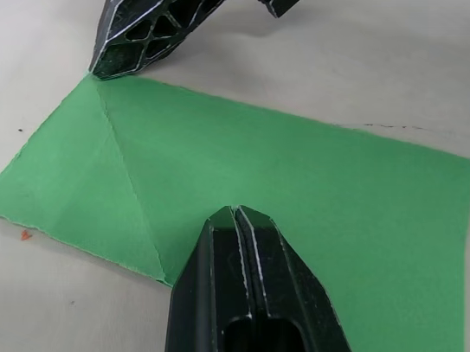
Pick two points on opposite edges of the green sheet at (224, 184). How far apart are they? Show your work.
True span ≈ 14.0 cm
Endpoints: (53, 113), (463, 283)
Span in the image = sqrt((463 - 53)^2 + (283 - 113)^2) = 444 px
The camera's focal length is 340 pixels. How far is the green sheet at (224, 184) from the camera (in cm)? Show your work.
Depth = focal length * true span / span in the image = 340 * 14.0 / 444 = 10.7 cm
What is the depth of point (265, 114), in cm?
12.7
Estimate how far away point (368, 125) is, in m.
0.12
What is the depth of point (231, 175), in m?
0.11
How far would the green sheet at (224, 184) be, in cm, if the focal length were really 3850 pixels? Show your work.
Depth = focal length * true span / span in the image = 3850 * 14.0 / 444 = 121.4 cm
